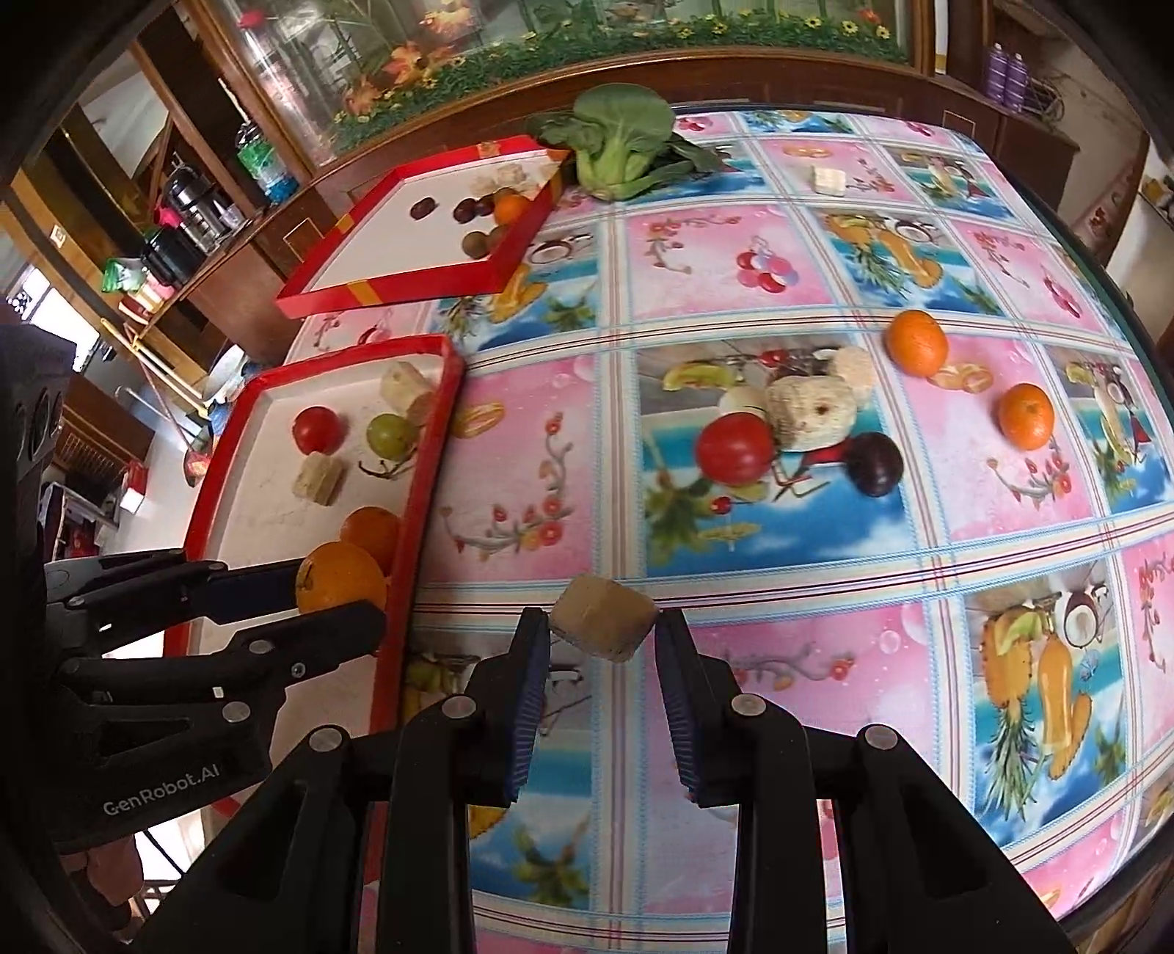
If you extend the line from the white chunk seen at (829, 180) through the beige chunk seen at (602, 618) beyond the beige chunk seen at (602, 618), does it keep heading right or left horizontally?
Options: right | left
left
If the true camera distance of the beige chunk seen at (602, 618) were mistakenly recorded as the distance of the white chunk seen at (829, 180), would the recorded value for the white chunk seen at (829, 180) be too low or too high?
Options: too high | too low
too low
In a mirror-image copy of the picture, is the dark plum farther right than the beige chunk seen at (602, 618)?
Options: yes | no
no
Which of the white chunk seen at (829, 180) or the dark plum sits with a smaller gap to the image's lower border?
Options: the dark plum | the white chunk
the dark plum
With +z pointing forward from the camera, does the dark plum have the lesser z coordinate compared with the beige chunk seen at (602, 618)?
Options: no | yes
no
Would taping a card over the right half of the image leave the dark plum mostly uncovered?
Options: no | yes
no
